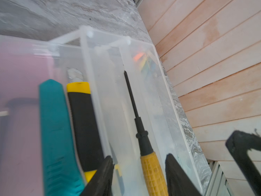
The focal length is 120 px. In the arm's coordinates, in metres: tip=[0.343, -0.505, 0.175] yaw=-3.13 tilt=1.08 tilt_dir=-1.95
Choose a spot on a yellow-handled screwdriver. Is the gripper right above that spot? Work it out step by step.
Yellow-handled screwdriver: at (153, 175)
Where the gripper would land: (85, 162)
Gap right in the image ≈ 0.039 m
Gap up in the image ≈ -0.011 m
Image right, in the arm's axes = (cos(yaw), sin(yaw)) = (cos(-3.13), sin(-3.13)) = (-1.000, -0.012)
Image up, in the arm's axes = (-sin(yaw), cos(yaw)) = (0.012, -1.000)
Move = gap right × image right + gap up × image up = 0.039 × (-1.000, -0.012) + (-0.011) × (0.012, -1.000) = (-0.039, 0.011) m
Target = tip + move = (0.343, -0.505) + (-0.039, 0.011) = (0.304, -0.494) m
Distance to move = √((-0.039)² + 0.011²) = 0.041 m
Lined up (within 0.02 m)? 0.041 ≥ 0.02, so no
